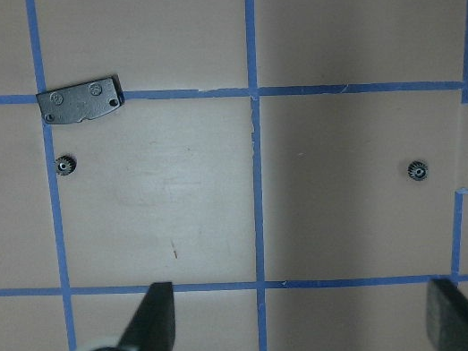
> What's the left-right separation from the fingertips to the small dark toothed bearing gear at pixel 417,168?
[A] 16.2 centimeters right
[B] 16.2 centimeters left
A
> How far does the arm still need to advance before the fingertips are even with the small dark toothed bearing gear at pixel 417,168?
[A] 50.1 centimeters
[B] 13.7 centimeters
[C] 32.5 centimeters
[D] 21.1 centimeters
C
